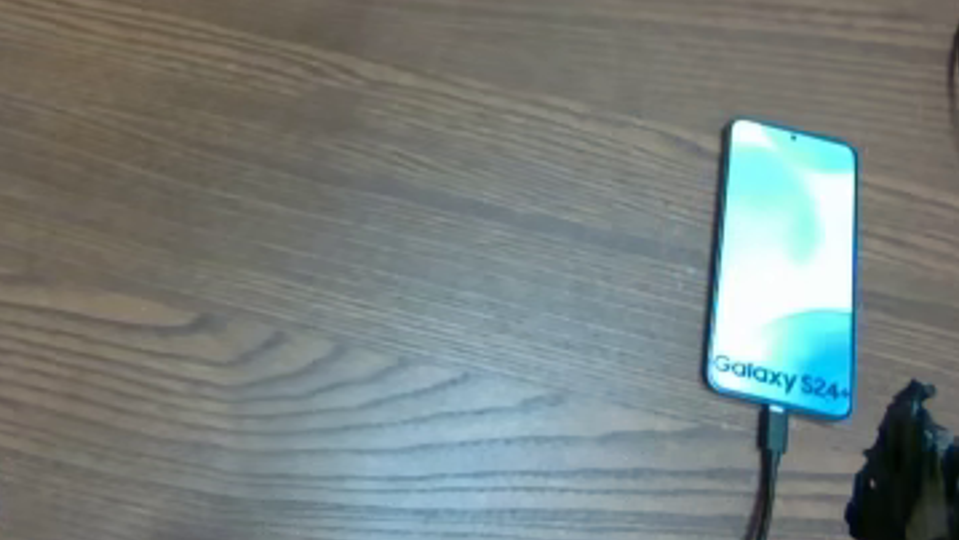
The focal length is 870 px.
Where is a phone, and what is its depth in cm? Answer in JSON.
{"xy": [781, 324], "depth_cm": 44.9}
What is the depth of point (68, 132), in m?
0.461
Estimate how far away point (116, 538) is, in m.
0.386
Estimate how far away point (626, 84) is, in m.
0.505
